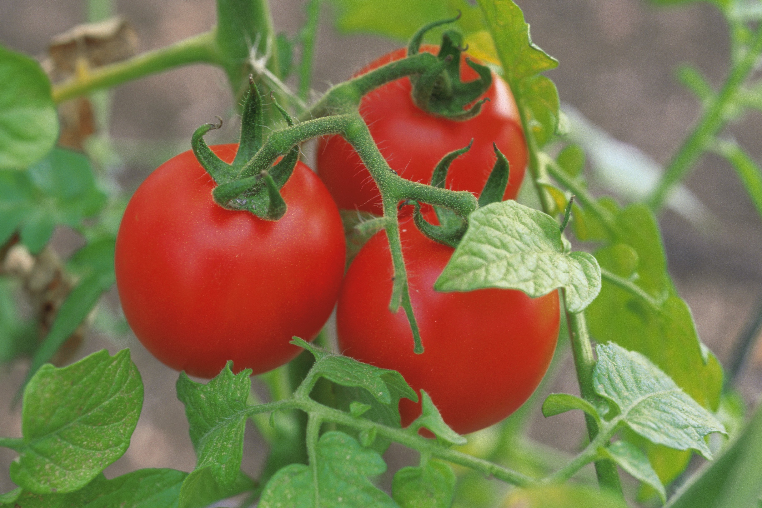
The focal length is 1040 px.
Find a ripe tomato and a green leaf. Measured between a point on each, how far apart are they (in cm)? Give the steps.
Ripe tomato: pixel (225, 271), depth ≈ 27.0 cm
Green leaf: pixel (647, 320), depth ≈ 33.8 cm
Gap across the image ≈ 12.8 cm
Depth gap = 33.8 − 27.0 = 6.8 cm
Straight-line distance = √(gap across the image² + depth gap²) = √(12.8² + 6.8²) = 14.5 cm
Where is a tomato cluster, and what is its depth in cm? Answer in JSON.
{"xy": [302, 266], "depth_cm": 27.5}
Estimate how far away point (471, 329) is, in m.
0.270
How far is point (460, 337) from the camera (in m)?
0.270
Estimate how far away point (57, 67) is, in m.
0.440
